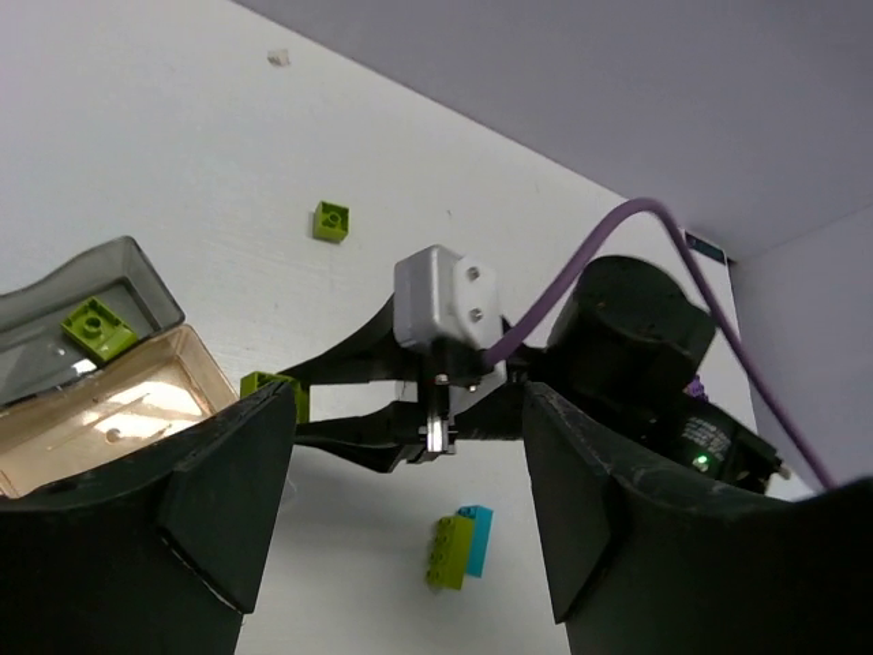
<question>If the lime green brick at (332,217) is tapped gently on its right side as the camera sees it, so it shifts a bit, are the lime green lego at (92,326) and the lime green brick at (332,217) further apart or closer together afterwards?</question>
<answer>closer together</answer>
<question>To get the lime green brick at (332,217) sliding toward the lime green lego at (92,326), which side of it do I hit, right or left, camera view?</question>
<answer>right</answer>
